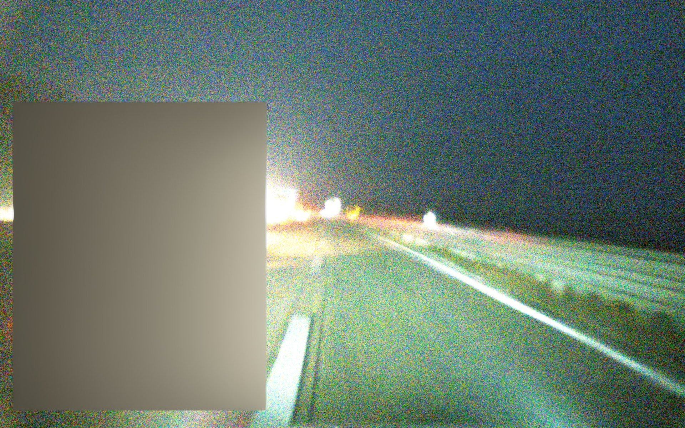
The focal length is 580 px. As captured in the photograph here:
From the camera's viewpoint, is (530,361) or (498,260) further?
(498,260)

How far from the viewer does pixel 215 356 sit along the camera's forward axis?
612 cm

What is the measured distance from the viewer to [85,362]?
18.9ft

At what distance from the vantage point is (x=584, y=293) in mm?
9891

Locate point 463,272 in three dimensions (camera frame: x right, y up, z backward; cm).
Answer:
(293, -150, -1461)

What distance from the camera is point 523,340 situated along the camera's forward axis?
7.01m

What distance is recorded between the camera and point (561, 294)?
1028cm

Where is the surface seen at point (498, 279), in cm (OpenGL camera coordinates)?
(334, -146, -1275)

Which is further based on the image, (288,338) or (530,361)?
(288,338)

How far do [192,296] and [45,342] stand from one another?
10.6ft

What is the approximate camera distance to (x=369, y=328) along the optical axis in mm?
7577

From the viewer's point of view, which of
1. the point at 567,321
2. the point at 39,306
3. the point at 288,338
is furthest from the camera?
the point at 39,306

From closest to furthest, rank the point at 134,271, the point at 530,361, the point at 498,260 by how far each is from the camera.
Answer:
1. the point at 530,361
2. the point at 134,271
3. the point at 498,260

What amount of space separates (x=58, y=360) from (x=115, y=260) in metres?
4.03

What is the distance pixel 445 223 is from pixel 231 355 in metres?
19.4

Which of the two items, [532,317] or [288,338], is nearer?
[288,338]

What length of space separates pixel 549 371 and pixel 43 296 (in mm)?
8593

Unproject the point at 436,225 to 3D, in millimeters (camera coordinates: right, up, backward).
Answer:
(3772, -622, -24653)

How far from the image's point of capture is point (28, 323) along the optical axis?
25.7 ft

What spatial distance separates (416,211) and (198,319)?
17.6 m

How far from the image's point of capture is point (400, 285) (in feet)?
39.5

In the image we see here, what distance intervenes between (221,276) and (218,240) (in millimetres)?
1180

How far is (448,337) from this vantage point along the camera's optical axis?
714 cm
